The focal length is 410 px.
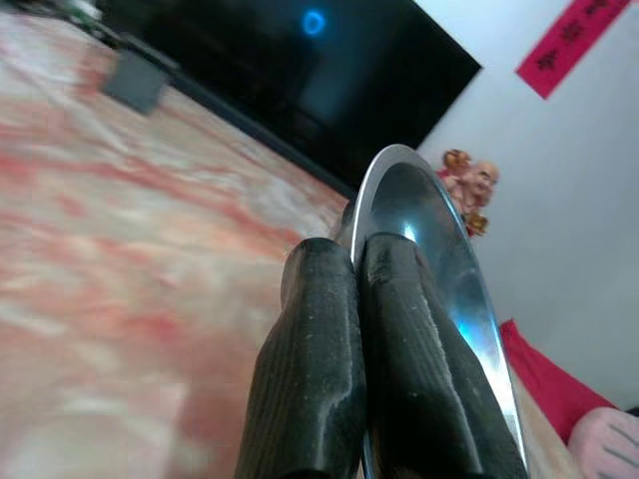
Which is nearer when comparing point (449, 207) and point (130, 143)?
point (449, 207)

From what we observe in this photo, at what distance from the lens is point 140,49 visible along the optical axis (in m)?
0.511

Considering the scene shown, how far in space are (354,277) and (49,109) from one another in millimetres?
418

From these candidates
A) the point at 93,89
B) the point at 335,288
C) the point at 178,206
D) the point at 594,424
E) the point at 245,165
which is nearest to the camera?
the point at 335,288

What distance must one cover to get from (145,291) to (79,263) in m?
0.041

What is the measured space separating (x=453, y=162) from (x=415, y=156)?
131.7cm

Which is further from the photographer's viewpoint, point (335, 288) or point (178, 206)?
point (178, 206)

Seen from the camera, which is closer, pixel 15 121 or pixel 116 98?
pixel 15 121

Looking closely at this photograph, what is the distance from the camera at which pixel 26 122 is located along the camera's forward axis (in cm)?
33.6

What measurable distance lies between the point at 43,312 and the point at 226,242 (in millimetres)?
184

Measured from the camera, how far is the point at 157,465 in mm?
177

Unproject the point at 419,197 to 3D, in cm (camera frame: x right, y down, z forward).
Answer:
(4.6, -2.0, 19.4)

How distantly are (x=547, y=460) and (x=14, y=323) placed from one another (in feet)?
1.686

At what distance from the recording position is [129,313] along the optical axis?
237 millimetres

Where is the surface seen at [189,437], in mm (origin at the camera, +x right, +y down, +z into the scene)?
(-66, 97, 197)

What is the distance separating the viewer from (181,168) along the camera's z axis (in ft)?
1.494

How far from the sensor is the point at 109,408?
18.4 cm

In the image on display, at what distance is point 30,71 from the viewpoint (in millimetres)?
422

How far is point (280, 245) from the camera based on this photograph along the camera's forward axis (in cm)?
45.0

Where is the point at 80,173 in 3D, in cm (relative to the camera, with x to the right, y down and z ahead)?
(-19.5, -5.3, 32.4)

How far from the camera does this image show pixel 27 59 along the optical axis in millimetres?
444

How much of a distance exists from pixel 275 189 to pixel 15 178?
0.370m

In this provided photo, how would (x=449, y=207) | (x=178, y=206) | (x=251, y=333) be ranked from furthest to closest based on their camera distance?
1. (x=178, y=206)
2. (x=251, y=333)
3. (x=449, y=207)
